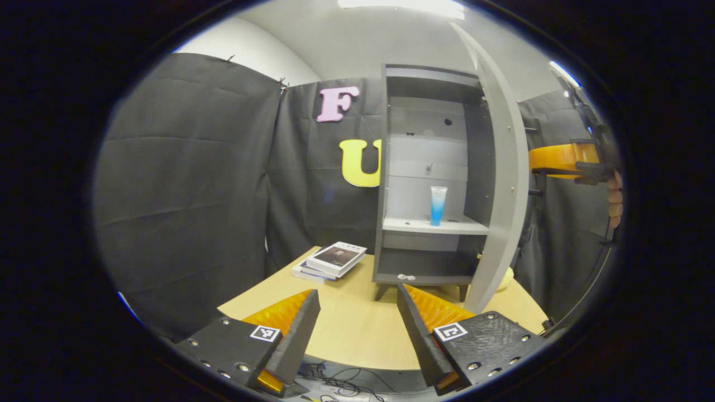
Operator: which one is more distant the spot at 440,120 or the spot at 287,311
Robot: spot at 440,120
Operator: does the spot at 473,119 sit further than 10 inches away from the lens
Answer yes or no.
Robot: yes
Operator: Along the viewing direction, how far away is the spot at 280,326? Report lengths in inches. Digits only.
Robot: 3.1
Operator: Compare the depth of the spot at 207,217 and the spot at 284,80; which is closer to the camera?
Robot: spot at 207,217
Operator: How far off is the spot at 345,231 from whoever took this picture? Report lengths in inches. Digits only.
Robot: 44.5
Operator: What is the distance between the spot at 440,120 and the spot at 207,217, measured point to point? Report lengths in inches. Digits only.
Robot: 54.0
